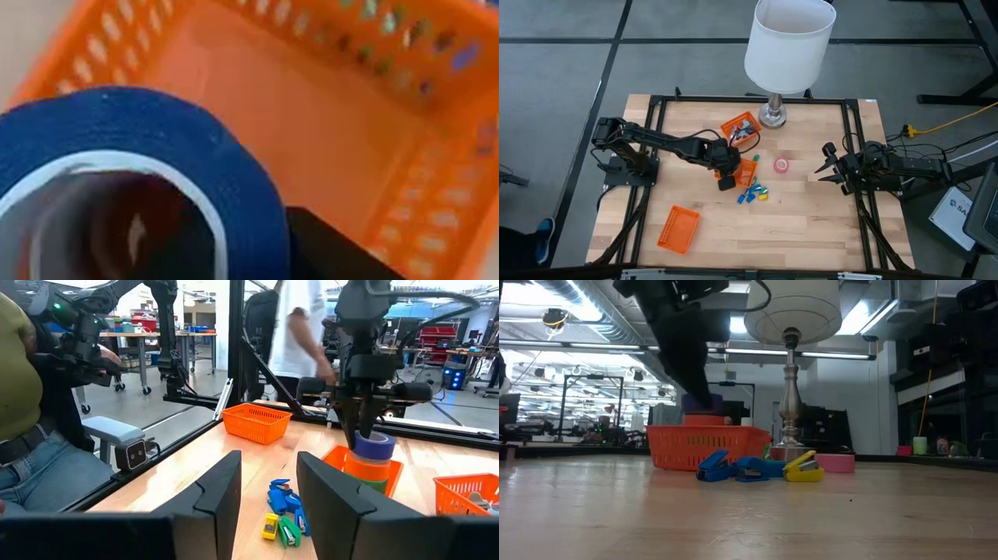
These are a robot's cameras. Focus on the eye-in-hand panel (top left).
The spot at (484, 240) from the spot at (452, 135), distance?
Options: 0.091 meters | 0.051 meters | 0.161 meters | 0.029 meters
0.051 meters
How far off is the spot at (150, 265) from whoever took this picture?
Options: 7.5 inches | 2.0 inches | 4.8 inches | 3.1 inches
3.1 inches
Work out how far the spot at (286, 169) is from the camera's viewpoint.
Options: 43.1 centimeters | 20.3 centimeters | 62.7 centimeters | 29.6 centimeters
20.3 centimeters
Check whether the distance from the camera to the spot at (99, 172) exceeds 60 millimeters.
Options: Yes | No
Yes
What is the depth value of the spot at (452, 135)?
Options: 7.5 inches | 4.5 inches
7.5 inches
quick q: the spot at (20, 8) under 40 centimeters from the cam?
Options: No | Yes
Yes
